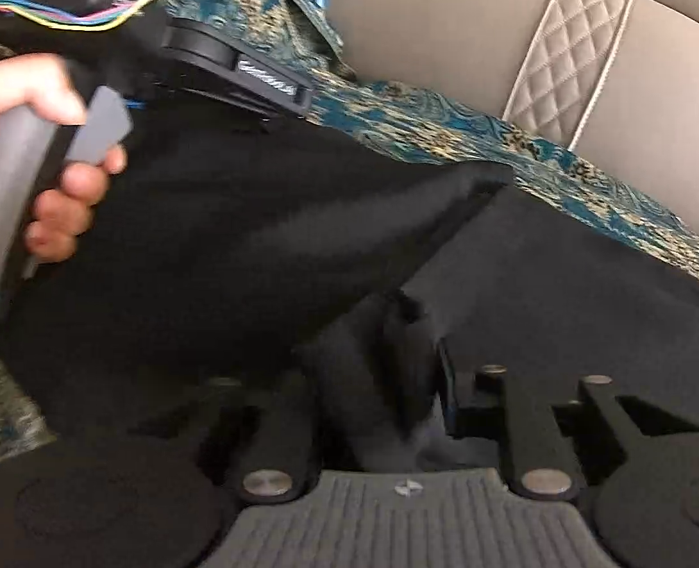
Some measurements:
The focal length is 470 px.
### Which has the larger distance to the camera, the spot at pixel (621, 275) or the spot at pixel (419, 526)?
the spot at pixel (621, 275)

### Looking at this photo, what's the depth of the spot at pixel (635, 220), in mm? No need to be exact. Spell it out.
three hundred forty-one millimetres

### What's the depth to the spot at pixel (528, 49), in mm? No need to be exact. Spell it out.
four hundred forty-three millimetres

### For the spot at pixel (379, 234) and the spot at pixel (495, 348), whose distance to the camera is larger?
the spot at pixel (379, 234)

